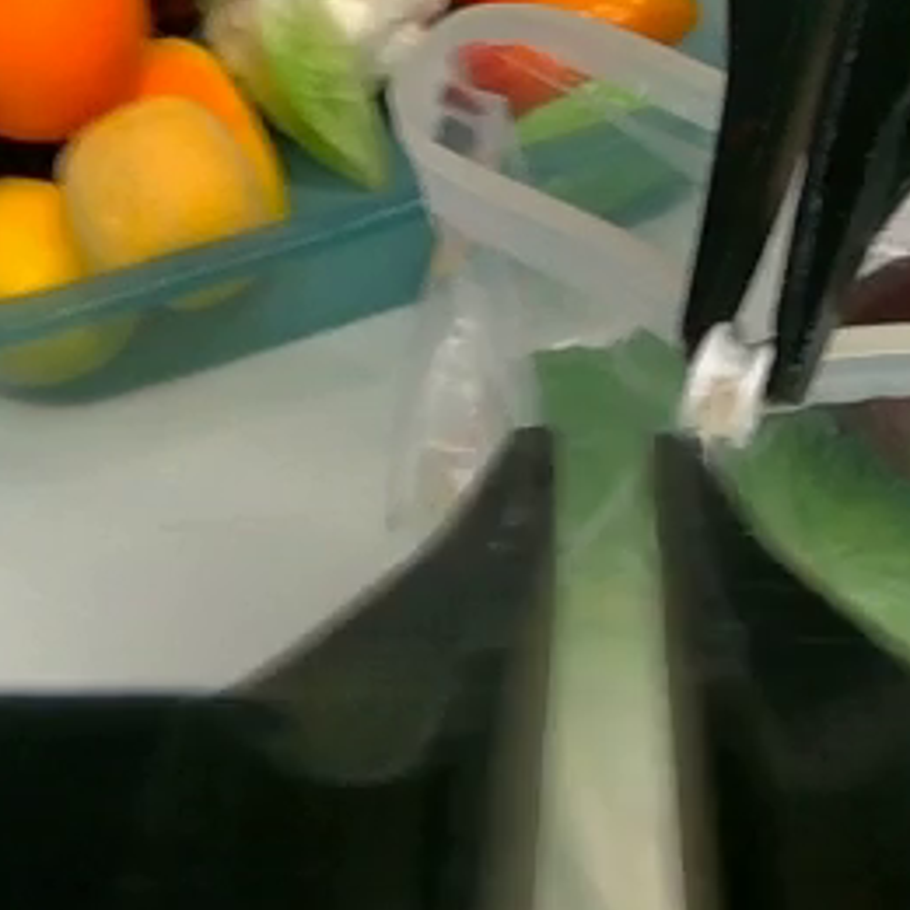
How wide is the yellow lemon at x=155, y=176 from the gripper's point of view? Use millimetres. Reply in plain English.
Looks like 55 mm.
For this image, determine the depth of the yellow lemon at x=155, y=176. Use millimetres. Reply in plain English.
Roughly 420 mm from the viewpoint.
